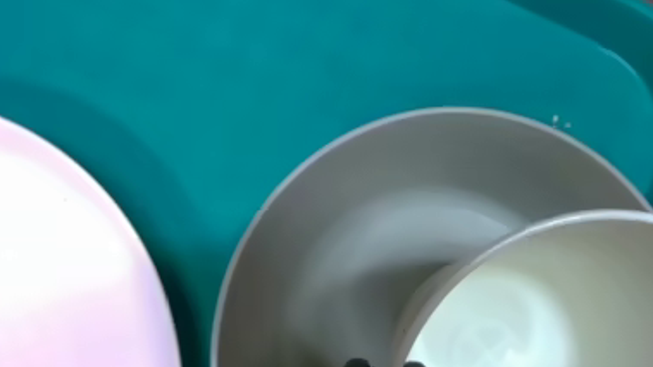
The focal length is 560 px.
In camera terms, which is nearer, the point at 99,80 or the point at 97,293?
the point at 97,293

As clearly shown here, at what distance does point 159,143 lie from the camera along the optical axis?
0.19 m

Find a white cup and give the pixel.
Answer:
(612, 362)

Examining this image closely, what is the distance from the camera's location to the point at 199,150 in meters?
0.19

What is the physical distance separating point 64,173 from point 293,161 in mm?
69

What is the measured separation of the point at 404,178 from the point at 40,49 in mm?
133

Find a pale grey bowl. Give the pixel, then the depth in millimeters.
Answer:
(338, 259), 168 millimeters

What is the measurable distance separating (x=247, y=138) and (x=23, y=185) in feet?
0.23

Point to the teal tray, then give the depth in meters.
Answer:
(269,18), 0.202 meters

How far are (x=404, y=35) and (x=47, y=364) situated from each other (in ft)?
0.51

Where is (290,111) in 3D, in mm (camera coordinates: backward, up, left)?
(-194, 25, 12)

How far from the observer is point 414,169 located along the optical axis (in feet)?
0.53

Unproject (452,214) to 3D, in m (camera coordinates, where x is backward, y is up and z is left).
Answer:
(-0.169, -0.010, -0.039)

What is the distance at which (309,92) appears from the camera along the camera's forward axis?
0.20 metres

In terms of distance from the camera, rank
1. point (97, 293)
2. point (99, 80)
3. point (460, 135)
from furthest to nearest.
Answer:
point (99, 80) > point (97, 293) > point (460, 135)

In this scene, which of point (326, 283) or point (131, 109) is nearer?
point (326, 283)

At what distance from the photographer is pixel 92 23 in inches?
7.97

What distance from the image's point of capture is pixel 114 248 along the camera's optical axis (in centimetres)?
17.7

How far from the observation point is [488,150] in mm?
154

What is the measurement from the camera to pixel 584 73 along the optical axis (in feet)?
0.63
